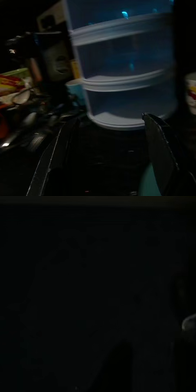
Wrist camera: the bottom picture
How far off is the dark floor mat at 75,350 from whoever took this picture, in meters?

0.665 meters.

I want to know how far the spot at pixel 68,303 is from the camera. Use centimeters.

64.9 centimeters.

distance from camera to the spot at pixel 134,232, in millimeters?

599 millimeters.

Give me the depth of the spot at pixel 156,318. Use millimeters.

624 millimeters.

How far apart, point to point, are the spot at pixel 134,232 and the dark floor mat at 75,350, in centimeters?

29.9 centimeters.

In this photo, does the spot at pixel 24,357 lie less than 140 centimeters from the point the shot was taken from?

Yes.

